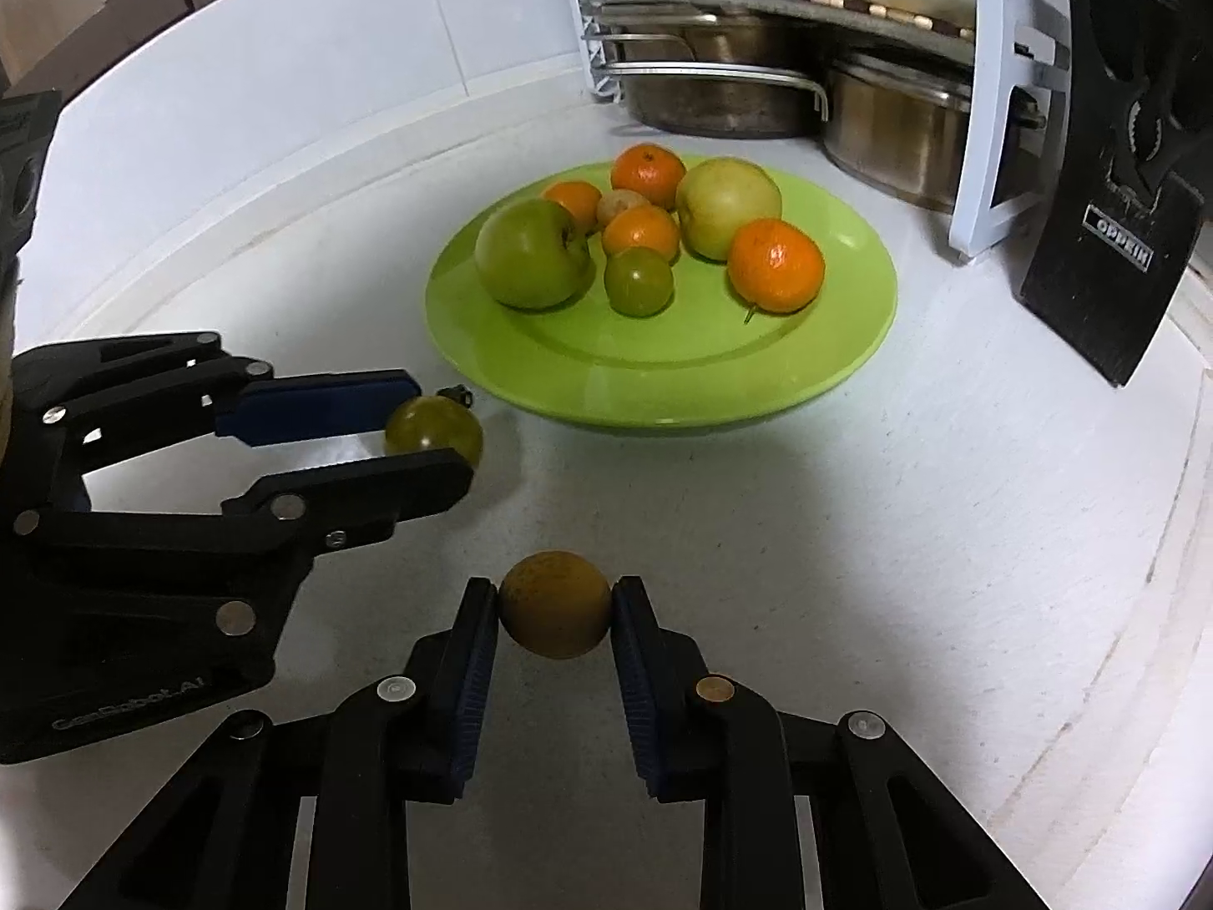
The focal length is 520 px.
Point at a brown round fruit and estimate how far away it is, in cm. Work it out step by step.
Position in the image: (553, 596)
Endpoints: (499, 605), (609, 605)
Apparent size = 609 - 499 = 110 px
Real size: about 2.4 cm
Distance from the camera = focal length * real size / apparent size = 520 * 2.4 / 110 = 11.3 cm
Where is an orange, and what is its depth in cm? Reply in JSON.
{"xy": [775, 265], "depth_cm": 17.3}
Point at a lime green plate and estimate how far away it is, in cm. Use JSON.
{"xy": [692, 363], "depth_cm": 18.4}
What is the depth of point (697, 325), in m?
0.201
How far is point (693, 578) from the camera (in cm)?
14.4
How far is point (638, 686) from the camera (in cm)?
8.4
